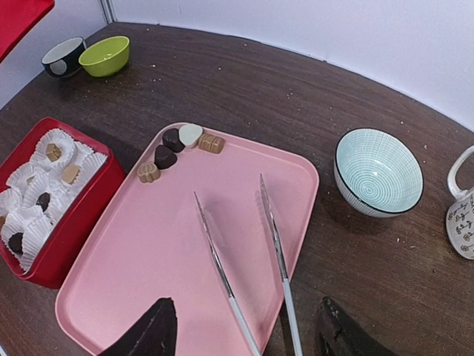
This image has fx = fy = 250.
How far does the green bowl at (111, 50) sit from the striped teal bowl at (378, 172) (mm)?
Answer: Approx. 557 mm
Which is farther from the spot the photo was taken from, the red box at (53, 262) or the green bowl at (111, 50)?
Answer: The green bowl
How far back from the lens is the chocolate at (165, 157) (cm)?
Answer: Approx. 30.2 cm
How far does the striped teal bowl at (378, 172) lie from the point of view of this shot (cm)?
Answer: Approx. 28.2 cm
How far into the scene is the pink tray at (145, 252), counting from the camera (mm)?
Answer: Approx. 252 mm
